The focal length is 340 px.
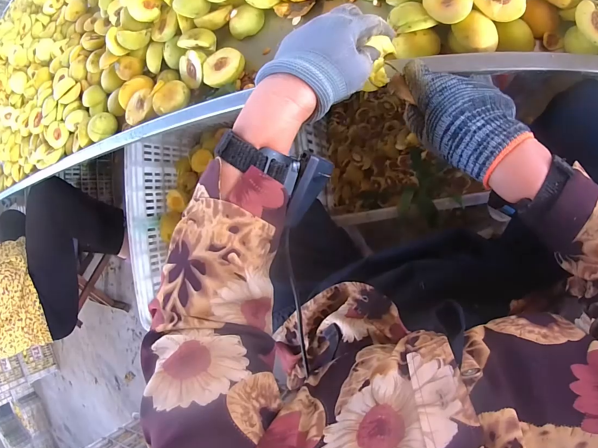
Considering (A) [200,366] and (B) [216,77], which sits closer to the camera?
(A) [200,366]

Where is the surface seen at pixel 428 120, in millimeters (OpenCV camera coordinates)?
(112, -92, 268)

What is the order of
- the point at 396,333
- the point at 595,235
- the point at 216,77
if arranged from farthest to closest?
the point at 216,77, the point at 396,333, the point at 595,235

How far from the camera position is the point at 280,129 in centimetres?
24.5

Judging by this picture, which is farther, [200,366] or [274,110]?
[274,110]

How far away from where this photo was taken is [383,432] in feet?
0.56

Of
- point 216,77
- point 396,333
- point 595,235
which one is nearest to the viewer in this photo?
point 595,235

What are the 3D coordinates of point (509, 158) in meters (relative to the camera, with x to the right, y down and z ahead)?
(0.165, -0.054, 0.224)

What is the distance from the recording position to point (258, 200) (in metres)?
0.25

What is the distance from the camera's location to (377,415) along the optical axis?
0.18 meters

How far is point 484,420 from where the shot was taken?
0.480 feet

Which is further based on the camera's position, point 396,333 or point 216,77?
point 216,77

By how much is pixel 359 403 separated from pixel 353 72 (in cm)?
25.7

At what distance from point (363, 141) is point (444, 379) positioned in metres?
0.54

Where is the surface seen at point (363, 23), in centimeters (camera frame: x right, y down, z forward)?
(5.3, -17.4, 24.8)

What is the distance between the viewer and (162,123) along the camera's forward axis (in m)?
0.45

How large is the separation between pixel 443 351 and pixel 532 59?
31.2 centimetres

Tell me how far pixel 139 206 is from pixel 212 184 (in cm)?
59.3

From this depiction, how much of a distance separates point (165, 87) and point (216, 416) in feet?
1.50

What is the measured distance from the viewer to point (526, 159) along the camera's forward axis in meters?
0.22

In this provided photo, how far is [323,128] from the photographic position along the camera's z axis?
69.3cm

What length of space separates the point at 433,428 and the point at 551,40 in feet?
1.44

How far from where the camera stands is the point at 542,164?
0.695 feet
